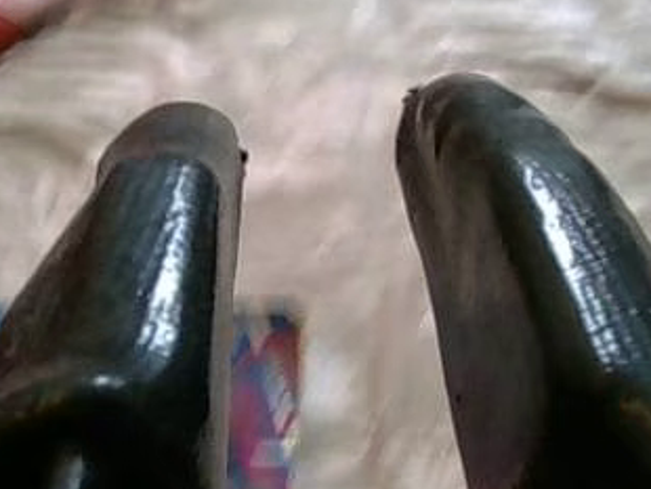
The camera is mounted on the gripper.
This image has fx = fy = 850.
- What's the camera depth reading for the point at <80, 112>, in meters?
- 0.546 m
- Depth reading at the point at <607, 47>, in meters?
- 0.553 m
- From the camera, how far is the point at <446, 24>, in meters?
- 0.579 m
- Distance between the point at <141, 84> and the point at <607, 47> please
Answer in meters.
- 0.308 m
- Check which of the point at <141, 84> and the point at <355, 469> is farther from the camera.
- the point at <141, 84>
